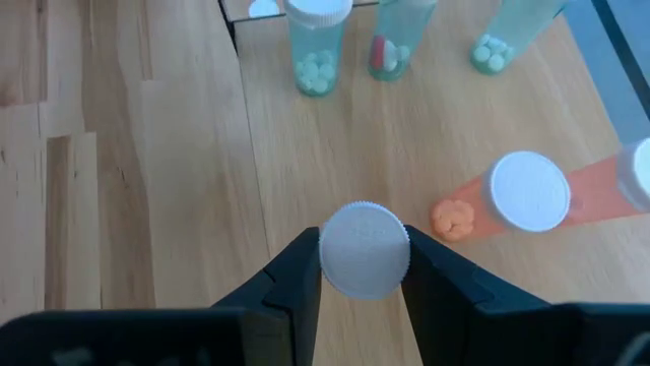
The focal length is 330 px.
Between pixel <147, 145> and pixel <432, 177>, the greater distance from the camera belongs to pixel <147, 145>.
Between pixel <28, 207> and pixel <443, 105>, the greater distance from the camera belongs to pixel <28, 207>.
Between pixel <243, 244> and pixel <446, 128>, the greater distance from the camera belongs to pixel <243, 244>.
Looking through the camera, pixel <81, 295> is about 27.6cm away.
